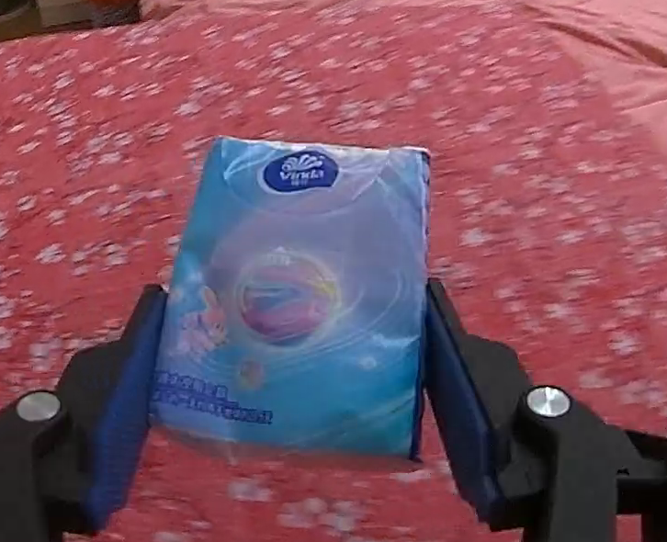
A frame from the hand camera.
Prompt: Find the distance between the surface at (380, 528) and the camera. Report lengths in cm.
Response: About 18.2cm.

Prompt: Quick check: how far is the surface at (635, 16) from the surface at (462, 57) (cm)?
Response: About 101.7cm.

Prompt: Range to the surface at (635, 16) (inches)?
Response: About 42.5in.

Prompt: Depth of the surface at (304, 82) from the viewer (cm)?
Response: About 34.2cm.

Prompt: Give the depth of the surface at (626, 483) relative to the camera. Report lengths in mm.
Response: About 70mm.

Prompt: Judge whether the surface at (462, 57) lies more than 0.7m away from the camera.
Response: No.

